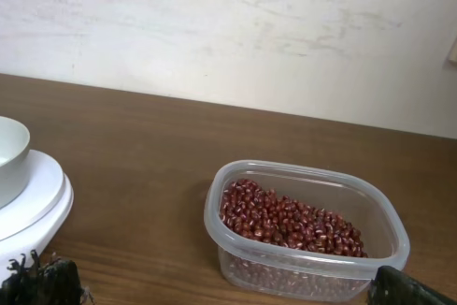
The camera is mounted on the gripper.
Give me the width of the container at (272, 269), please. (Unit: inches) Number only. 6.0
